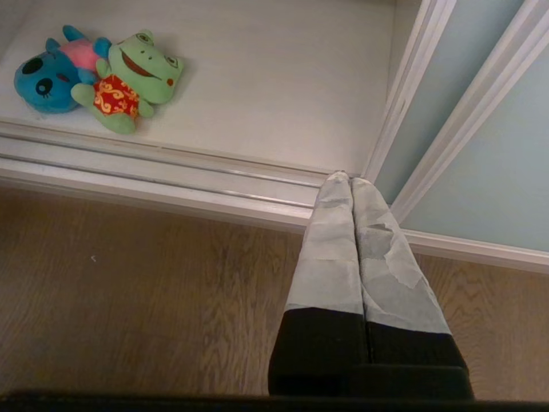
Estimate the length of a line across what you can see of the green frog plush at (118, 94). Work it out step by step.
True size: about 17.2 cm
Edges: (96, 118), (160, 51)
Size in pixels = sqrt((160 - 96)^2 + (118 - 51)^2) = 93 px
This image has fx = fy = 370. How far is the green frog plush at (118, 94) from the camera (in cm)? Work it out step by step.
Distance = focal length * true size / size in pixels = 370 * 17.2 / 93 = 68.4 cm
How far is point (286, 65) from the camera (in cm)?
79.2
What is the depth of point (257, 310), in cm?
70.7
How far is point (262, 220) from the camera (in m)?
0.743
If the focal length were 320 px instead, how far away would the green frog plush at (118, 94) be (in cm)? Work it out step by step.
Distance = focal length * true size / size in pixels = 320 * 17.2 / 93 = 59.2 cm
